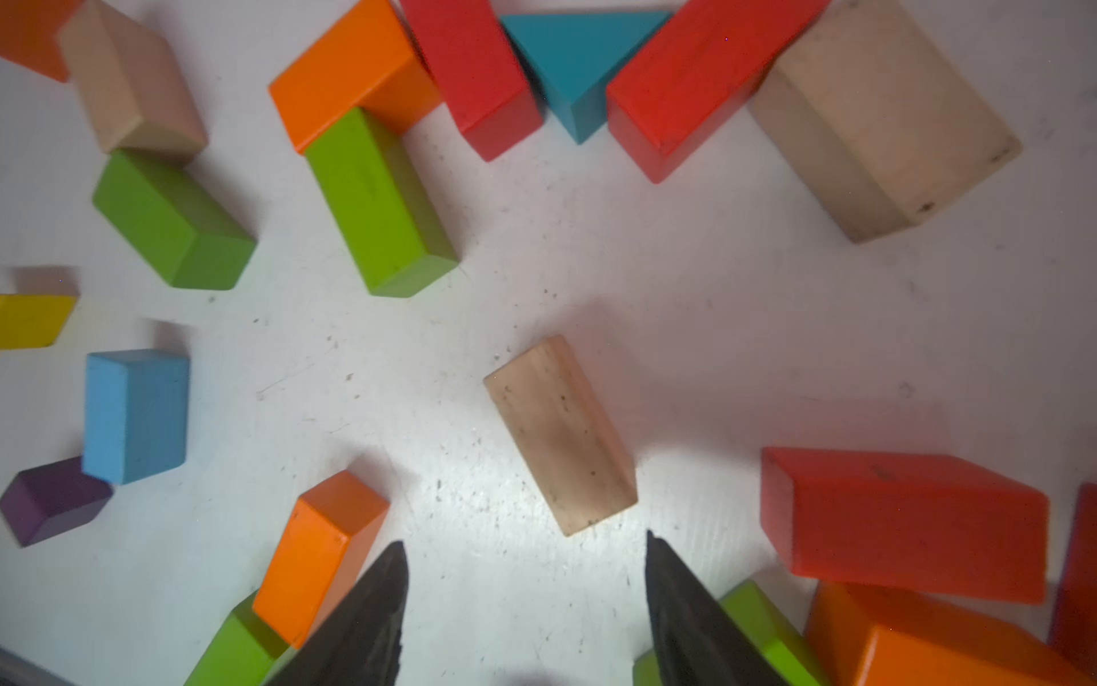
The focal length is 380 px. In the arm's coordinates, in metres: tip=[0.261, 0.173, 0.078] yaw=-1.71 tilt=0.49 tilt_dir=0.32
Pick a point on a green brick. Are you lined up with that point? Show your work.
Green brick: at (386, 218)
Spot straight below the gripper: (562, 493)
Offset right in the image: about -0.067 m
Offset up in the image: about 0.093 m
Image right, in the arm's axes = (cos(yaw), sin(yaw)) = (cos(-1.71), sin(-1.71)) = (-0.139, -0.990)
Image up, in the arm's axes = (-sin(yaw), cos(yaw)) = (0.990, -0.139)
Move = offset right * image right + offset up * image up = -0.067 * (-0.139, -0.990) + 0.093 * (0.990, -0.139) = (0.101, 0.053) m
Target = tip + move = (0.261, 0.173) + (0.101, 0.053) = (0.362, 0.226) m
Distance to move = sqrt(0.101^2 + 0.053^2) = 0.114 m
Lined up (within 0.02 m)? 0.114 >= 0.02, so no
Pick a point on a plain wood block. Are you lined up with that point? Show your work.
Plain wood block: at (573, 451)
Spot straight below the gripper: (562, 493)
Offset right in the image: about 0.003 m
Offset up in the image: about 0.015 m
Image right, in the arm's axes = (cos(yaw), sin(yaw)) = (cos(-1.71), sin(-1.71)) = (-0.139, -0.990)
Image up, in the arm's axes = (-sin(yaw), cos(yaw)) = (0.990, -0.139)
Move = offset right * image right + offset up * image up = 0.003 * (-0.139, -0.990) + 0.015 * (0.990, -0.139) = (0.014, -0.005) m
Target = tip + move = (0.261, 0.173) + (0.014, -0.005) = (0.275, 0.168) m
Distance to move = sqrt(0.014^2 + (-0.005)^2) = 0.015 m
Lined up (within 0.02 m)? 0.015 < 0.02, so yes
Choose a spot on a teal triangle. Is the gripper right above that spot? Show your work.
Teal triangle: at (576, 48)
Spot straight below the gripper: (562, 493)
Offset right in the image: about 0.004 m
Offset up in the image: about 0.140 m
Image right, in the arm's axes = (cos(yaw), sin(yaw)) = (cos(-1.71), sin(-1.71)) = (-0.139, -0.990)
Image up, in the arm's axes = (-sin(yaw), cos(yaw)) = (0.990, -0.139)
Move = offset right * image right + offset up * image up = 0.004 * (-0.139, -0.990) + 0.140 * (0.990, -0.139) = (0.138, -0.023) m
Target = tip + move = (0.261, 0.173) + (0.138, -0.023) = (0.399, 0.150) m
Distance to move = sqrt(0.138^2 + (-0.023)^2) = 0.140 m
Lined up (within 0.02 m)? 0.140 >= 0.02, so no
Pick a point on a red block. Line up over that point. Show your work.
Red block: at (920, 522)
Spot straight below the gripper: (562, 493)
Offset right in the image: about 0.104 m
Offset up in the image: about 0.003 m
Image right, in the arm's axes = (cos(yaw), sin(yaw)) = (cos(-1.71), sin(-1.71)) = (-0.139, -0.990)
Image up, in the arm's axes = (-sin(yaw), cos(yaw)) = (0.990, -0.139)
Move = offset right * image right + offset up * image up = 0.104 * (-0.139, -0.990) + 0.003 * (0.990, -0.139) = (-0.011, -0.103) m
Target = tip + move = (0.261, 0.173) + (-0.011, -0.103) = (0.250, 0.070) m
Distance to move = sqrt((-0.011)^2 + (-0.103)^2) = 0.104 m
Lined up before moving (within 0.02 m)? 0.104 >= 0.02, so no
